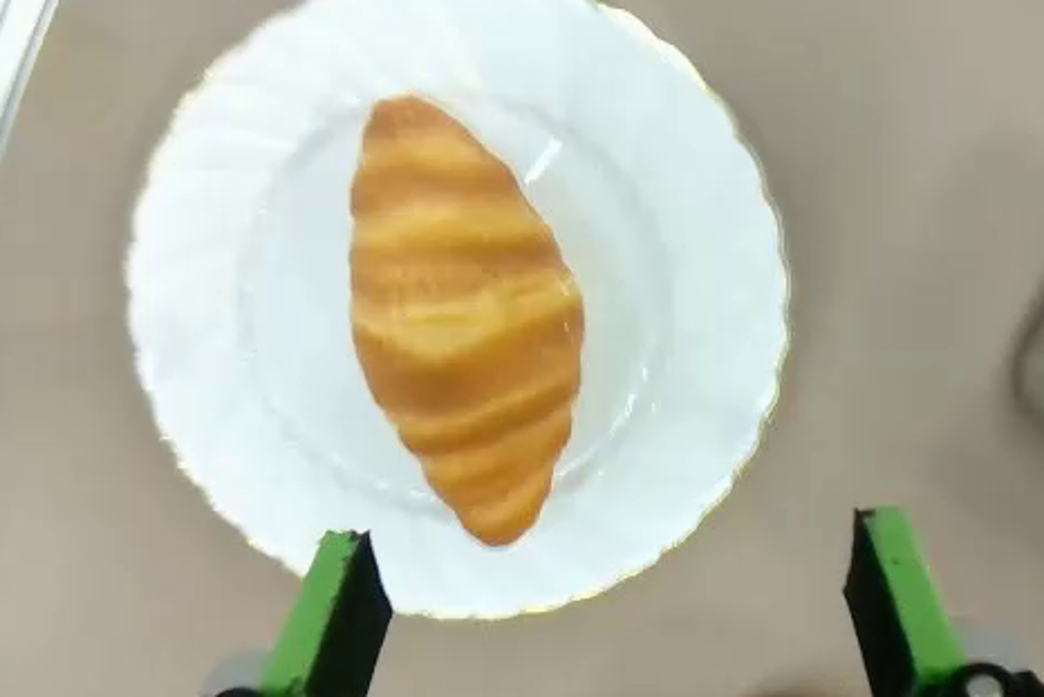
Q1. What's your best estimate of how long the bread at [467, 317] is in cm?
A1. 12.9 cm

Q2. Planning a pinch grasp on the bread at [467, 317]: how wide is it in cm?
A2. 7.0 cm

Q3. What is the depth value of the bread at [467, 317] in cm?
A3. 22.4 cm

